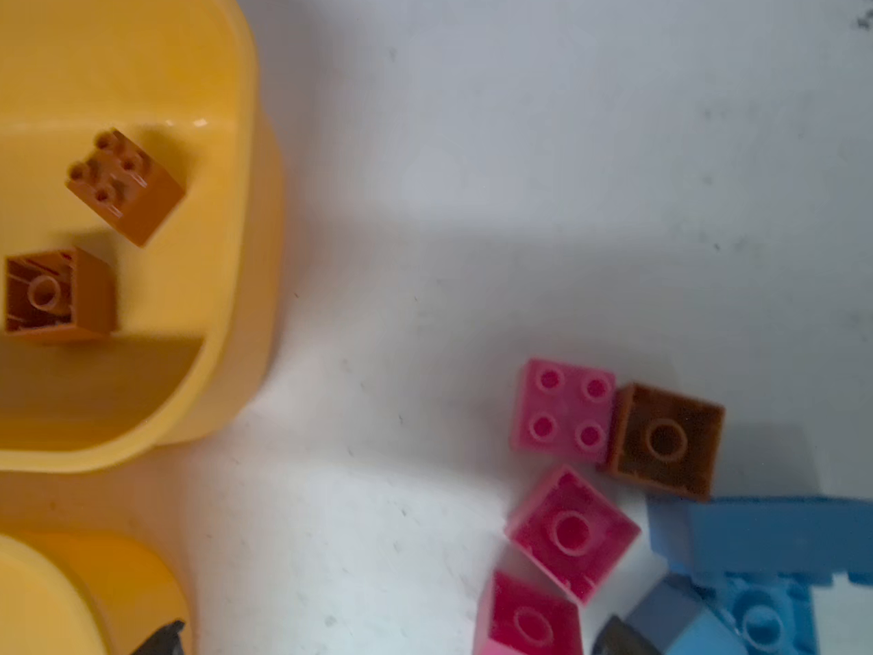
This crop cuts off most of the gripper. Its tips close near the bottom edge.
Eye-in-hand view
- how far is the stud-up pink brick at pixel (528,652) away from the gripper tips
Options: 70 mm | 36 mm | 18 mm
- 70 mm
- how far is the pink lego at pixel (569,529) away from the gripper tips
Options: 92 mm | 193 mm | 44 mm | 405 mm
- 92 mm
- how far is the brown lego at pixel (117,181) away from the gripper tips
Options: 105 mm | 201 mm
- 201 mm
